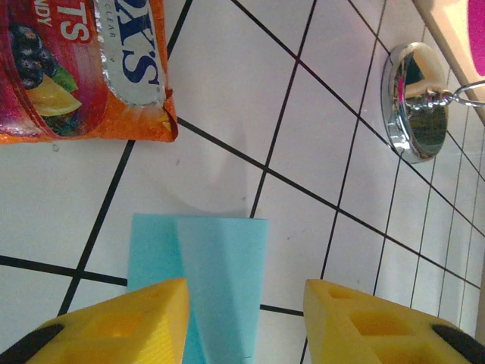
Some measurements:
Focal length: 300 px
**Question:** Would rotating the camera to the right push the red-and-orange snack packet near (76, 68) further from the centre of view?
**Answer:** Yes.

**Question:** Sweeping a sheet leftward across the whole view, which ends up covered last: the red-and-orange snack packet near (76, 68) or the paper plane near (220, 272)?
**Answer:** The red-and-orange snack packet.

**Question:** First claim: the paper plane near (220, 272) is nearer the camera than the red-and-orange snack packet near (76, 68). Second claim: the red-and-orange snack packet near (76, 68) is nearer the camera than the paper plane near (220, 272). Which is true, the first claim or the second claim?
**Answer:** The second claim.

